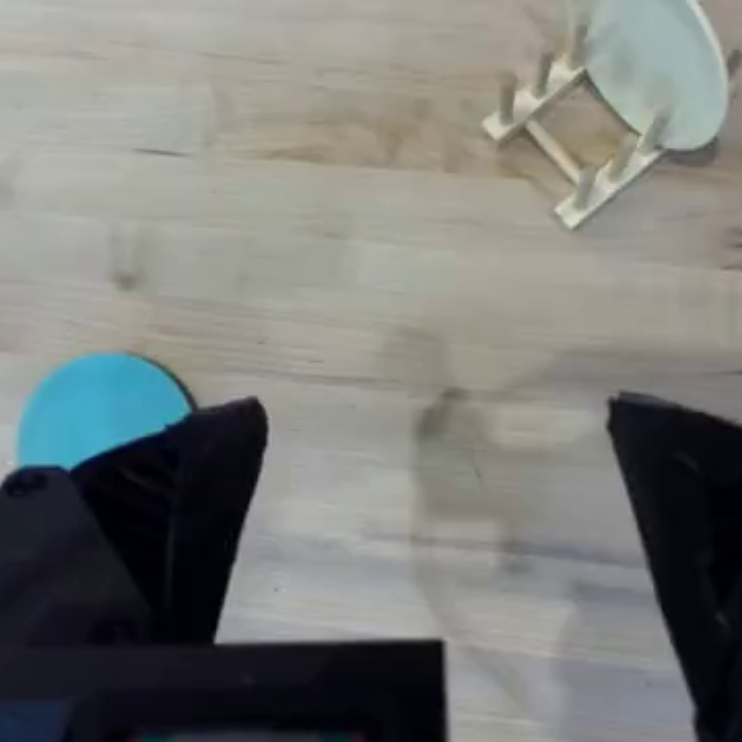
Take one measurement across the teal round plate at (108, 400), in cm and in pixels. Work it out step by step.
Physical size ≈ 10.3 cm
Opposite edges: (19, 435), (168, 374)
Apparent size = √((168 - 19)² + (435 - 374)²) = 161 px
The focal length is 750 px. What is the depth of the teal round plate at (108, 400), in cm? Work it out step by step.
Depth = focal length · physical size / apparent size = 750 · 10.3 / 161 = 48.0 cm
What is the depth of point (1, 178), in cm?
48.6
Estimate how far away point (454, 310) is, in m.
0.46
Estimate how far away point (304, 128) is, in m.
0.47
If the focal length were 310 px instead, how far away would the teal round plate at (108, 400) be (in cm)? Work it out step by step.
Depth = focal length · physical size / apparent size = 310 · 10.3 / 161 = 19.8 cm
